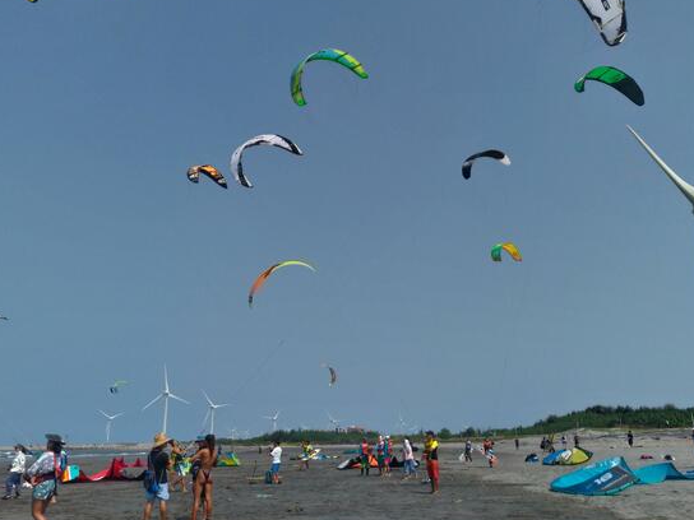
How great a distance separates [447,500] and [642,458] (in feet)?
63.1

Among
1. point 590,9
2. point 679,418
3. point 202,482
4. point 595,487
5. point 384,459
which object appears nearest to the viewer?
point 202,482

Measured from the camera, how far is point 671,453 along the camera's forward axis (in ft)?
110

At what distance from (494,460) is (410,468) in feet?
30.1

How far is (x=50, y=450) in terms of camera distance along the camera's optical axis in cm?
1113

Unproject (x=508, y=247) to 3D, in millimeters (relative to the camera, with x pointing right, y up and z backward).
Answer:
(8440, 634, -32357)

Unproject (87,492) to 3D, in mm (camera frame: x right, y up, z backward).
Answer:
(-8499, -7625, -20765)

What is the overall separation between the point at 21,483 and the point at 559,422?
69.8 metres

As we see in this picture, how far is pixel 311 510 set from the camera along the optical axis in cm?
1443

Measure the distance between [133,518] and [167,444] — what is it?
354 centimetres

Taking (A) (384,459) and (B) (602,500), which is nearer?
(B) (602,500)

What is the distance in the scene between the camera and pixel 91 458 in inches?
2728

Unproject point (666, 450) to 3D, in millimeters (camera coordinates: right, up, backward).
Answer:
(18487, -11026, -35882)

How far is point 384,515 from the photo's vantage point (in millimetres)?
13181

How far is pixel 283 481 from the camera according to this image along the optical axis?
956 inches

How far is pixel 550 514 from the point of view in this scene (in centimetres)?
1251

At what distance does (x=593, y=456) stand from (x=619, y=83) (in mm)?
21018

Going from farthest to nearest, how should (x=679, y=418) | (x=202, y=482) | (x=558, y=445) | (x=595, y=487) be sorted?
(x=679, y=418)
(x=558, y=445)
(x=595, y=487)
(x=202, y=482)

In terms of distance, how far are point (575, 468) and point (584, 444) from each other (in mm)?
25648

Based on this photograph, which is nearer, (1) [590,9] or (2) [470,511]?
(2) [470,511]

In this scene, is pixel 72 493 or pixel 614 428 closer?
pixel 72 493

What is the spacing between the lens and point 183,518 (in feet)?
44.4

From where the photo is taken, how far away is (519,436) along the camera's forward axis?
231 ft
